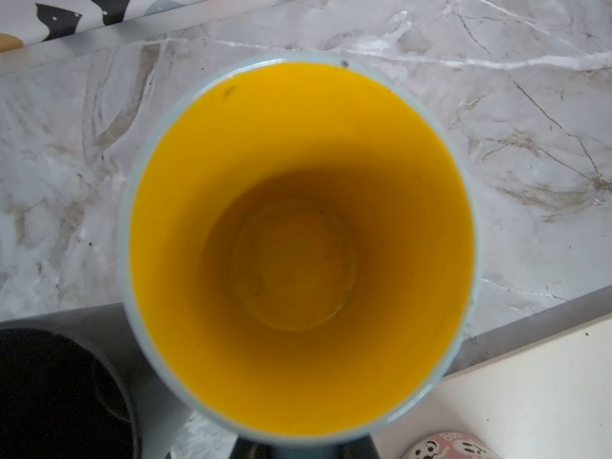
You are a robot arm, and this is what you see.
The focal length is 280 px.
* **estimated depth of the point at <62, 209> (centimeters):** 20
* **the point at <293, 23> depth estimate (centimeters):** 22
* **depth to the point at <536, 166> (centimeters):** 22
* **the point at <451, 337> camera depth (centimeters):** 6
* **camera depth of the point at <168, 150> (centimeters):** 7
